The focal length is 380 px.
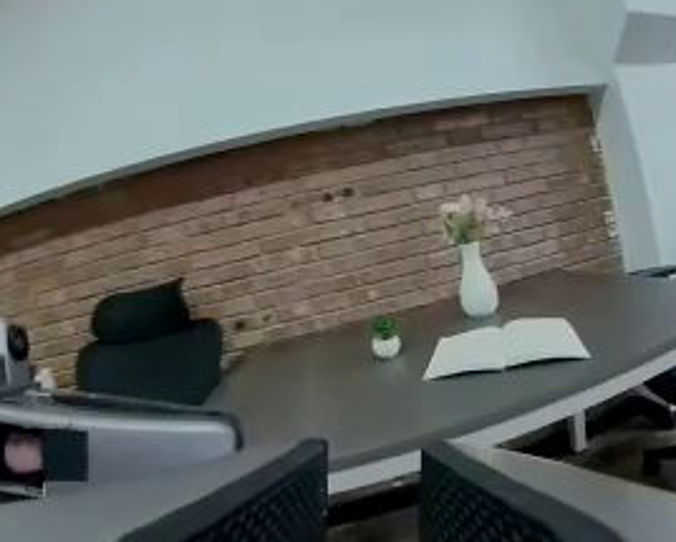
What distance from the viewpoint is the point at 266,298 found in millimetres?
1246

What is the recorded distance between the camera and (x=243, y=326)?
4.084ft

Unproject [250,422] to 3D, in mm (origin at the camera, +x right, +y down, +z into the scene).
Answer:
(-157, 269, 653)

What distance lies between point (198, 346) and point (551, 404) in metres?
0.854

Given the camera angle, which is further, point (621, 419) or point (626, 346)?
point (621, 419)

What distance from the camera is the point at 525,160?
1.268m

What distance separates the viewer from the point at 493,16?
3.632 ft

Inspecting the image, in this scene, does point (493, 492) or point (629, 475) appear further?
point (629, 475)

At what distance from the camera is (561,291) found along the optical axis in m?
0.976

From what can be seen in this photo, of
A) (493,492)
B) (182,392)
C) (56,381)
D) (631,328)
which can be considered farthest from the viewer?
(56,381)

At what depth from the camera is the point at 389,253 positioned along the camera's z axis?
126.3cm

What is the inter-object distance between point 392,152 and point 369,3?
0.513 metres

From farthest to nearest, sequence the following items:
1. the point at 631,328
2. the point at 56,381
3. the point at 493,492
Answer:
1. the point at 56,381
2. the point at 631,328
3. the point at 493,492

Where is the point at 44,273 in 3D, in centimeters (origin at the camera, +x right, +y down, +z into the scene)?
(-104.3, 1.8, 118.8)

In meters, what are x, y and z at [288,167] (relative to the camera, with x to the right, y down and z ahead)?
(-0.167, -0.342, 1.233)

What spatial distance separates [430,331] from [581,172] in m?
0.952

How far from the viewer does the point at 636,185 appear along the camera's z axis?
1.131 meters

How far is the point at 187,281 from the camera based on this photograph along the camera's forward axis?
1.228m

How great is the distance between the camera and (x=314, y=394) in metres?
0.724

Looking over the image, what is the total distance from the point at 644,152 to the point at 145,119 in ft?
5.627

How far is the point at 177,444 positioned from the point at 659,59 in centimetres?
183.7

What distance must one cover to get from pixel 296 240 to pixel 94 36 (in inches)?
38.66

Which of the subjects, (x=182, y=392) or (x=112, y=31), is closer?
(x=182, y=392)
